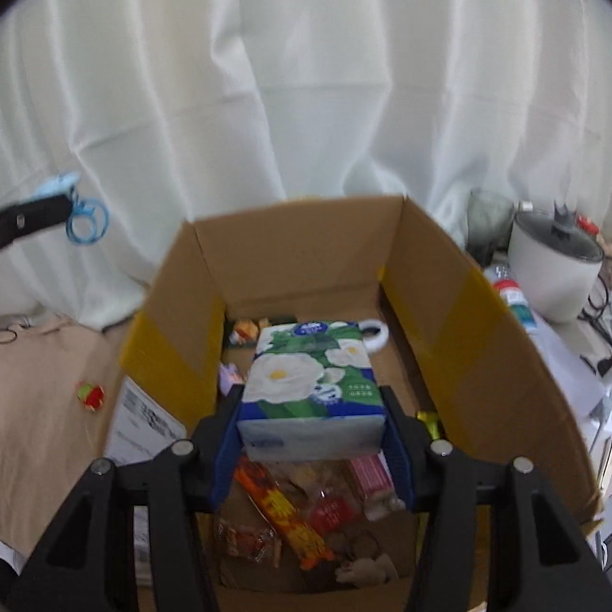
Once the image is turned upside down by a half-turn rotation, is the red-green toy on the right or left of the white cooker?
right
If this photo were printed and then turned round through a full circle, which side would the red-green toy be on, left or right?
left
If you had to point to where the open cardboard box @ (492,335) isn't, would you point right or left of centre?
left
